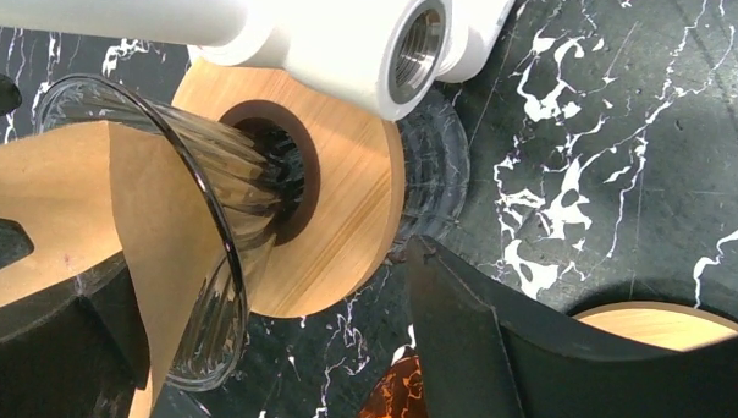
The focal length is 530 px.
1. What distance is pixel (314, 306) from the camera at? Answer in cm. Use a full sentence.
Pixel (314, 306) lies at roughly 21.1 centimetres from the camera.
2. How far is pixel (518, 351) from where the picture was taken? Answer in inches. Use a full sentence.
Pixel (518, 351) has a depth from the camera of 3.0 inches.
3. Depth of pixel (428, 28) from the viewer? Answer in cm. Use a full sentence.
Seen from the camera, pixel (428, 28) lies at a depth of 13.6 centimetres.
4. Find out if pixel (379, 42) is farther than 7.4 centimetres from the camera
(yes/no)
Yes.
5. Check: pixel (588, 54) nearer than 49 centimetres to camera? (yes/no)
Yes.
